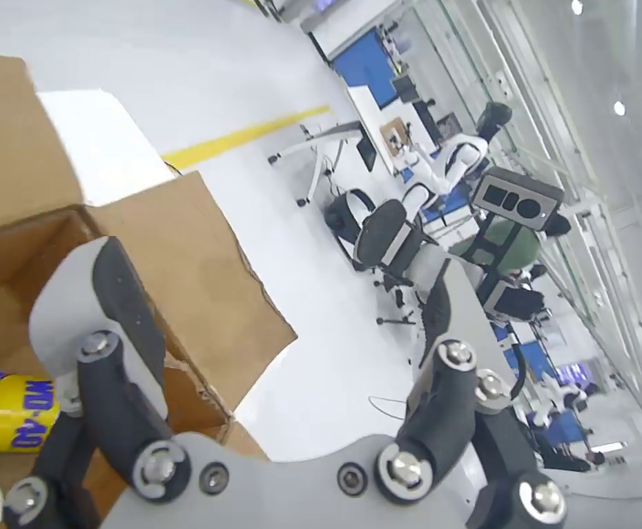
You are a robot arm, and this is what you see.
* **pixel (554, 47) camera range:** 6.12 meters
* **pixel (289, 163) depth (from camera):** 2.74 meters
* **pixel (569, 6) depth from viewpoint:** 5.69 meters
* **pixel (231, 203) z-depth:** 1.84 meters
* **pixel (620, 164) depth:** 6.34 meters
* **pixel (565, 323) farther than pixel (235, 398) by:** 5.32 meters
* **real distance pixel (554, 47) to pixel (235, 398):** 8.44 meters
